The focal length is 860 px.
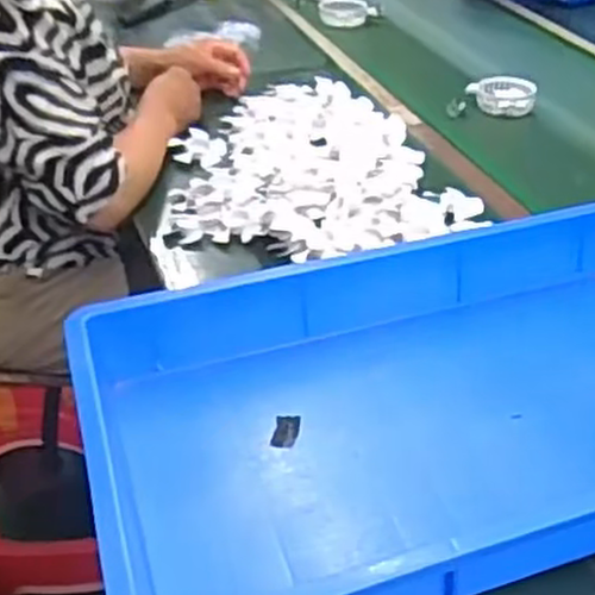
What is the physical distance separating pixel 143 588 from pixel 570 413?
353mm

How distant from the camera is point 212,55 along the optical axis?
1296mm

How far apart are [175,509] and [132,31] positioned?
1.134 meters

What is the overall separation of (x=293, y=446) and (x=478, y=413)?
15.7 centimetres

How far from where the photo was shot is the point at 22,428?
1.230 m

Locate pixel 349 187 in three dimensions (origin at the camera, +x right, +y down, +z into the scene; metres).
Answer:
(0.062, -0.122, 1.002)

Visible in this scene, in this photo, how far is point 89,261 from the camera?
44.68 inches

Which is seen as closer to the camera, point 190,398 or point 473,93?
point 190,398

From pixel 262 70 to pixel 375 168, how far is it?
1.279ft

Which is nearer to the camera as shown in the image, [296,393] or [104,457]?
[104,457]

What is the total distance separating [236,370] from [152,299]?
0.301 feet

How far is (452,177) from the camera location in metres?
1.041

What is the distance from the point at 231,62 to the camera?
1297 millimetres

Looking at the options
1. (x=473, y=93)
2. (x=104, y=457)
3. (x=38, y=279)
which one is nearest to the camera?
(x=104, y=457)

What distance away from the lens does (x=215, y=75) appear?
1.299m

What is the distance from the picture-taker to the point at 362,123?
3.634 ft

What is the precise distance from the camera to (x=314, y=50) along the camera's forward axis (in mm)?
1434

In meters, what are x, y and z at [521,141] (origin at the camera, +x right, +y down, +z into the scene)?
(0.311, -0.215, 1.193)

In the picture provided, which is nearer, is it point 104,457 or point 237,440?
point 104,457

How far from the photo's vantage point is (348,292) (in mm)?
820

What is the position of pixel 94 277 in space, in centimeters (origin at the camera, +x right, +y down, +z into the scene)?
(-24.6, -1.9, 114.2)

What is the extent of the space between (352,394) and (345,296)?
11.4 centimetres

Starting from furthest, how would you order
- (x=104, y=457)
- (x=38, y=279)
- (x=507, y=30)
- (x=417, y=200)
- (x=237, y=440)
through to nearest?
(x=507, y=30)
(x=38, y=279)
(x=417, y=200)
(x=237, y=440)
(x=104, y=457)
